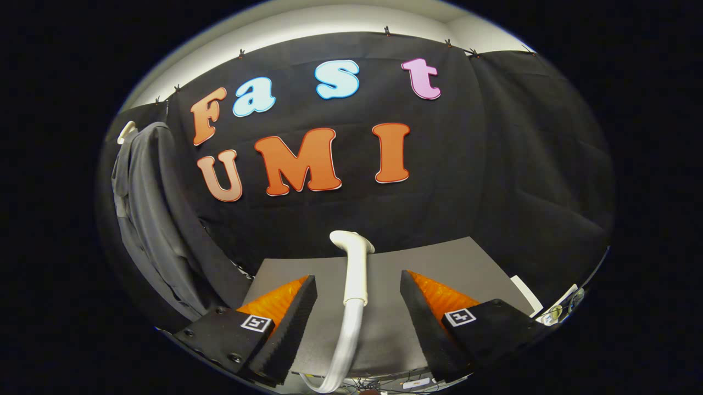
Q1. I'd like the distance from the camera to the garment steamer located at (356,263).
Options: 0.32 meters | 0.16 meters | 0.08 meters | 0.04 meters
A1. 0.32 meters

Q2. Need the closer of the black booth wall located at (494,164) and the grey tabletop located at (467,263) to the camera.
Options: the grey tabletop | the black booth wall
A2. the grey tabletop

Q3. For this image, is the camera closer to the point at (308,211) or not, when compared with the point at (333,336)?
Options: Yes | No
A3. No

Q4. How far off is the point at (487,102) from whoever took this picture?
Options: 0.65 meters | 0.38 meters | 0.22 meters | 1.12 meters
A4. 0.65 meters

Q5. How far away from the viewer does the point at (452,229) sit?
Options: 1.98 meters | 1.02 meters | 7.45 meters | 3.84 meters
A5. 1.02 meters

